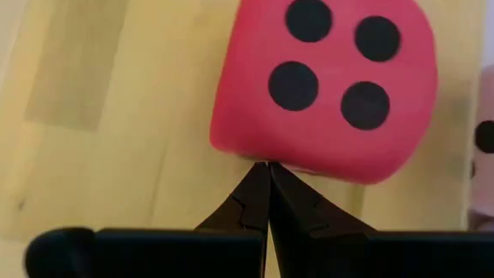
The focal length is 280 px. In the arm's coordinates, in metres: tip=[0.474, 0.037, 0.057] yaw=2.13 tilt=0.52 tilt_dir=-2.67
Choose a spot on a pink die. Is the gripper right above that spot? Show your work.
Pink die: at (493, 159)
Going straight down, the gripper lands at: (253, 171)
Error right in the image ≈ 0.111 m
Error up in the image ≈ 0.006 m
Image right, in the arm's axes = (cos(yaw), sin(yaw)) = (cos(2.13), sin(2.13)) = (-0.531, 0.848)
Image up, in the arm's axes = (-sin(yaw), cos(yaw)) = (-0.848, -0.531)
Move = error right · image right + error up · image up = 0.111 · (-0.531, 0.848) + 0.006 · (-0.848, -0.531) = (-0.064, 0.091) m
Goal = tip + move = (0.474, 0.037) + (-0.064, 0.091) = (0.410, 0.128) m
Length of the move = √((-0.064)² + 0.091²) = 0.111 m
Lined up (within 0.02 m)? 0.111 ≥ 0.02, so no
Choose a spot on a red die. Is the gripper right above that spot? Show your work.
Red die: at (327, 95)
Going straight down, the gripper lands at: (253, 171)
Error right in the image ≈ 0.019 m
Error up in the image ≈ 0.026 m
Image right, in the arm's axes = (cos(yaw), sin(yaw)) = (cos(2.13), sin(2.13)) = (-0.531, 0.848)
Image up, in the arm's axes = (-sin(yaw), cos(yaw)) = (-0.848, -0.531)
Move = error right · image right + error up · image up = 0.019 · (-0.531, 0.848) + 0.026 · (-0.848, -0.531) = (-0.032, 0.002) m
Goal = tip + move = (0.474, 0.037) + (-0.032, 0.002) = (0.442, 0.039) m
Length of the move = √((-0.032)² + 0.002²) = 0.032 m
Lined up (within 0.02 m)? 0.032 ≥ 0.02, so no
